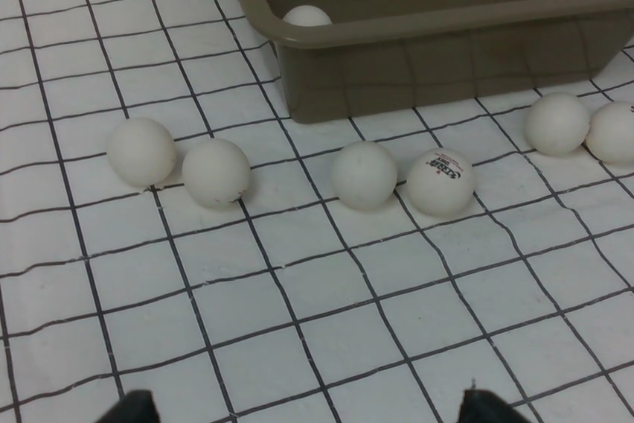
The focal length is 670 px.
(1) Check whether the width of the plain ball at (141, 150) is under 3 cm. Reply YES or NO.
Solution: NO
